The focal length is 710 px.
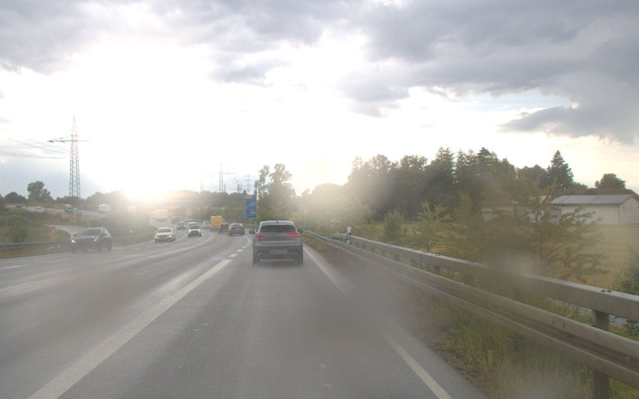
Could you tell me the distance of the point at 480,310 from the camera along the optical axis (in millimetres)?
8344

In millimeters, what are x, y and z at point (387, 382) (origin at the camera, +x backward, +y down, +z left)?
(-6708, 1639, -637)

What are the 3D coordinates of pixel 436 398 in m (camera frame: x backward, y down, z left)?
(-6.05, 1.61, -0.99)

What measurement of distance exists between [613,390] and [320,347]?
139 inches

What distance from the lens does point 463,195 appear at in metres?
42.5

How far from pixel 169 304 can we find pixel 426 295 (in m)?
4.64

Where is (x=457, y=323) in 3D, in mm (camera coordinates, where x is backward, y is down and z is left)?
(-10125, 1664, -1932)

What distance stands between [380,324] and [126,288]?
8077 mm

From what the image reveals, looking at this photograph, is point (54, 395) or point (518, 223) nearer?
point (54, 395)

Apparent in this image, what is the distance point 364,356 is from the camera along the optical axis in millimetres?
7945

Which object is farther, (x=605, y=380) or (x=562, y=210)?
(x=562, y=210)

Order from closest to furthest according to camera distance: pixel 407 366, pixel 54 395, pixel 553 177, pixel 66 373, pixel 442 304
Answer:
pixel 54 395, pixel 66 373, pixel 407 366, pixel 442 304, pixel 553 177

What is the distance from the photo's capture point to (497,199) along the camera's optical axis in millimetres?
32736

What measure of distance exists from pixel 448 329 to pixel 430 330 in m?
0.40

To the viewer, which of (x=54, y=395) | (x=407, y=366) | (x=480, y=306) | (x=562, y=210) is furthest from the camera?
(x=562, y=210)

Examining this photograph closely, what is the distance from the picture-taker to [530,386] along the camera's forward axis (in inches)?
255

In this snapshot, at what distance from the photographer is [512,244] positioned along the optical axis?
32881mm

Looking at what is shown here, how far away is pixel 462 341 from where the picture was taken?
8982mm

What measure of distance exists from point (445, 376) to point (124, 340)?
13.4ft

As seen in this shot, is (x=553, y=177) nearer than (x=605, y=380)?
No

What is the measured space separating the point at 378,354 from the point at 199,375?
2.21 m

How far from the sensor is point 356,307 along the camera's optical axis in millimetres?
12507

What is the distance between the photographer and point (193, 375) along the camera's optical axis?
6900mm
